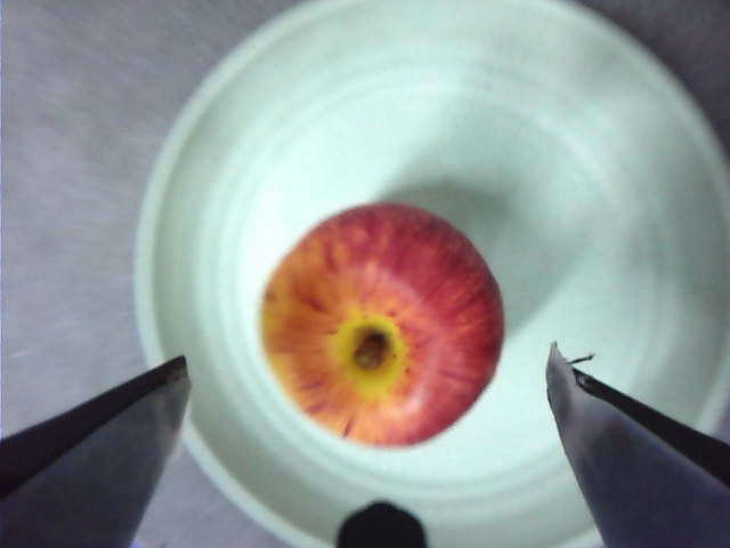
how do i move the hand so it points straight at the plate near (229,206), left/right and up/down
Round it. Spell it out. Answer: Left by six centimetres and up by two centimetres
How far into the scene is the apple near (383,322), counting from the camera? Round it. Spell it out. Answer: Thirteen centimetres
Looking down the gripper's axis, how far ahead of the tips is the plate near (229,206)? Round it. Spell it out. Answer: Eight centimetres
The apple near (383,322) - up or down from the tool axis in the wrist image? Answer: Up
